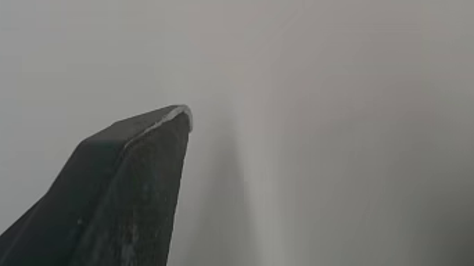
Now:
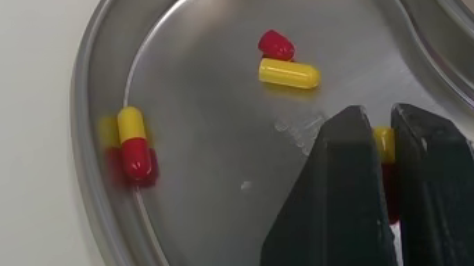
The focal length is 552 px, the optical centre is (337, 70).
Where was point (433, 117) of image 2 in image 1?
on the gripper
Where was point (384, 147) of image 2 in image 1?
on the gripper
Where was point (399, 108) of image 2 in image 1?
on the gripper
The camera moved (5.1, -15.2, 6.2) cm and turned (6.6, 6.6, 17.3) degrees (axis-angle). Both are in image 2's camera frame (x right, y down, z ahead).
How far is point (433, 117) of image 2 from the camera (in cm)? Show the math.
In image 1: it moves with the camera, so can't triangulate
Depth by eye ~ 9.0 cm
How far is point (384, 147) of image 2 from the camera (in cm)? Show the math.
In image 1: it moves with the camera, so can't triangulate
Depth by eye ~ 9.1 cm
